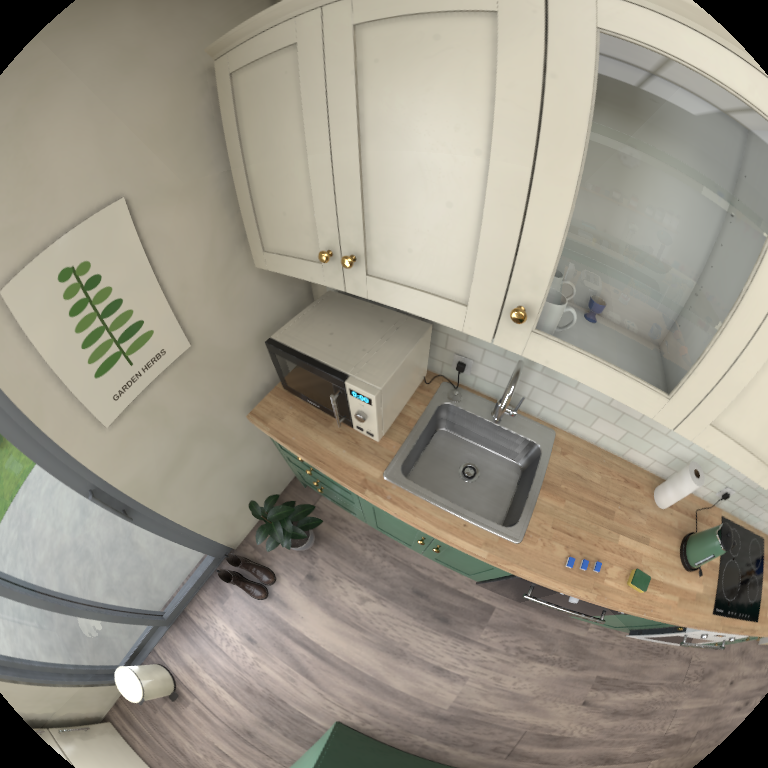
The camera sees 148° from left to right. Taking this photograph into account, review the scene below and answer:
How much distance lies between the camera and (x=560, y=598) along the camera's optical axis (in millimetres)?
846

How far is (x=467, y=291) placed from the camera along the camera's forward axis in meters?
0.575

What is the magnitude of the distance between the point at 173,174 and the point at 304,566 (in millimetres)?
1980

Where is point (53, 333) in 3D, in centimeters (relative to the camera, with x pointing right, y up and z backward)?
(-86.2, 13.2, -41.6)

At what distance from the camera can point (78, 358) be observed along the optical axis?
510 mm

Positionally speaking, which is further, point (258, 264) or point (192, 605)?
point (192, 605)

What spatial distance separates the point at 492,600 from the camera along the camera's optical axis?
1.353m

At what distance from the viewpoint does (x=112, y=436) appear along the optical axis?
69.2 centimetres

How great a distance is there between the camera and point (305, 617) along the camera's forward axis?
1.316 metres

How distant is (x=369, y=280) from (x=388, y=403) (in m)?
0.431

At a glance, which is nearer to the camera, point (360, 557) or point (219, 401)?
point (219, 401)

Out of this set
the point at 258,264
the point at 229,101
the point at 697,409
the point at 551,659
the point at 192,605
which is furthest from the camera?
the point at 192,605

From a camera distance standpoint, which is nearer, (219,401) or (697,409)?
(697,409)

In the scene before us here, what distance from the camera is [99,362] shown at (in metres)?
0.579

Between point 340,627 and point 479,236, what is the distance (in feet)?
6.219

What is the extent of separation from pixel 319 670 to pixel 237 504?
1.108 m

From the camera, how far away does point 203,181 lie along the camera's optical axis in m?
0.650

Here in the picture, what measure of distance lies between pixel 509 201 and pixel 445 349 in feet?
2.590

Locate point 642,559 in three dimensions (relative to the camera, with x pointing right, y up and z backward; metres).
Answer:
(0.979, -0.665, -0.676)

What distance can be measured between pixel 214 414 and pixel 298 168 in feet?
3.261

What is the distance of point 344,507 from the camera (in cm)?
158.6

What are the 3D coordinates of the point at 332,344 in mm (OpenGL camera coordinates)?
(-176, 135, -999)

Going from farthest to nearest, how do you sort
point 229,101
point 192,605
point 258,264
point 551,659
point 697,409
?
point 192,605 → point 551,659 → point 258,264 → point 229,101 → point 697,409
